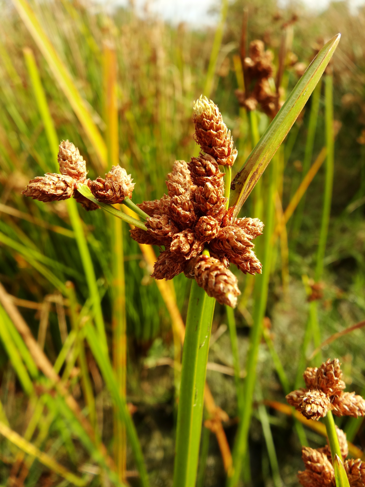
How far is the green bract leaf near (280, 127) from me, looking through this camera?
About 9.1 centimeters.
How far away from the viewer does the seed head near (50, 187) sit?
Maybe 8.4 centimeters.
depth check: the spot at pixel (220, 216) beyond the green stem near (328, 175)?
No.
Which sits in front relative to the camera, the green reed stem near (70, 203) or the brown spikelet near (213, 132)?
Pretty sure it's the brown spikelet.
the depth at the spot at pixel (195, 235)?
Around 8.9 centimeters.
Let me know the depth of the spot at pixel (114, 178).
It's roughly 9.1 centimeters from the lens.
